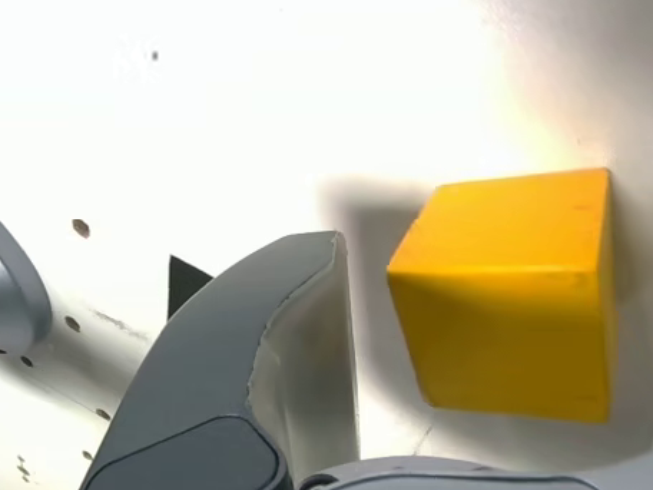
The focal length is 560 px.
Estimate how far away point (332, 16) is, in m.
0.129
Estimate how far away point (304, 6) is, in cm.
13.0
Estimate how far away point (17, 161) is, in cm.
20.7
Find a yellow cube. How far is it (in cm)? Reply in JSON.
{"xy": [501, 272], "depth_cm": 10.4}
